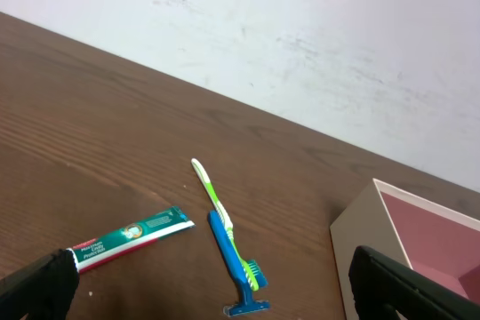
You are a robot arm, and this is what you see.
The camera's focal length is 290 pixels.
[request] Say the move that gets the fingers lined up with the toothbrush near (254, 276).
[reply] right: 4.6 centimeters, down: 14.7 centimeters
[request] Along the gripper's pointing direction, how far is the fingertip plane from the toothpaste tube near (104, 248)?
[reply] 11.0 centimeters
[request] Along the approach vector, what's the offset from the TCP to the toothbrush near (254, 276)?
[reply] 12.8 centimeters
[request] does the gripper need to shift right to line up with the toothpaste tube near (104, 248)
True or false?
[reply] false
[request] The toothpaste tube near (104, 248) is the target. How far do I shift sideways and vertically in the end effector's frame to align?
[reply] left: 8.4 centimeters, down: 9.7 centimeters
